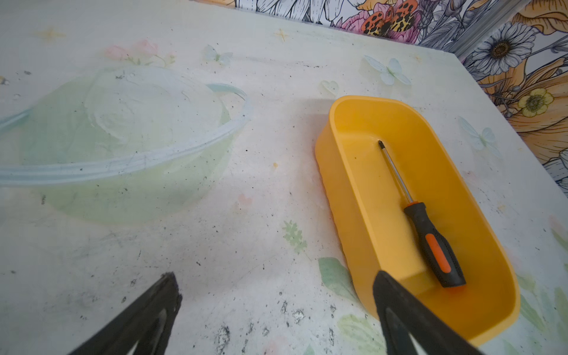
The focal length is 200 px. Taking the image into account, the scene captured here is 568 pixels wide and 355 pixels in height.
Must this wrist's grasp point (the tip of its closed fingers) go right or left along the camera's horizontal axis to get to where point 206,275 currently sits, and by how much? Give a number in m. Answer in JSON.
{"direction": "left", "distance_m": 0.066}

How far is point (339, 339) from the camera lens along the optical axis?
0.191 metres

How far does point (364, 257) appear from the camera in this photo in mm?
186

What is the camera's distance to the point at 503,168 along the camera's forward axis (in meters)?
0.410

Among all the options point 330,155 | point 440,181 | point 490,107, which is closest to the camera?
point 330,155

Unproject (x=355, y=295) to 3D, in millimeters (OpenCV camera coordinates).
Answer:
(83, 124, 214)

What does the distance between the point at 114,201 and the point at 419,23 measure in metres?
0.754

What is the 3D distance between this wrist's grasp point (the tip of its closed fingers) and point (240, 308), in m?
0.113

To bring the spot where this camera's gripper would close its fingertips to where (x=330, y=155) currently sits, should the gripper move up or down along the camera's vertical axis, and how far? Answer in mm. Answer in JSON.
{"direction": "up", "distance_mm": 68}

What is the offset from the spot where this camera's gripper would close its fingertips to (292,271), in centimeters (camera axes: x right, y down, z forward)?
(1.5, 4.6, 11.3)

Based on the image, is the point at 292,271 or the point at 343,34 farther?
the point at 343,34

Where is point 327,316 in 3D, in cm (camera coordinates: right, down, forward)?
(4.9, 13.4, 19.7)

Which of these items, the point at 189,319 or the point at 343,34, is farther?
the point at 343,34

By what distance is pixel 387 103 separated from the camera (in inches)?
10.73

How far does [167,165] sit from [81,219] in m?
0.082

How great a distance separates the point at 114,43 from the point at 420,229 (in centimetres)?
46.9

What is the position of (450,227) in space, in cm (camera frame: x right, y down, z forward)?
(21.9, 6.6, 25.2)

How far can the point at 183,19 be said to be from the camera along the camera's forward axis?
1.085 feet

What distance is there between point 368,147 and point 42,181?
384mm

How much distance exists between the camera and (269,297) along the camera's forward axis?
0.191m

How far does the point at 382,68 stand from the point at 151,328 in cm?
54.0

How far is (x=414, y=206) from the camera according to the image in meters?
0.268

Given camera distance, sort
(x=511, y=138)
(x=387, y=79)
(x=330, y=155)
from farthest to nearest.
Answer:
(x=511, y=138)
(x=387, y=79)
(x=330, y=155)

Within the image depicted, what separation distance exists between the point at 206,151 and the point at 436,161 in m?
0.300

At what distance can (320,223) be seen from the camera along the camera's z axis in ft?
0.785

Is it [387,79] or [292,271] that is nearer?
[292,271]

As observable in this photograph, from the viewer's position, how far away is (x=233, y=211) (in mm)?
217
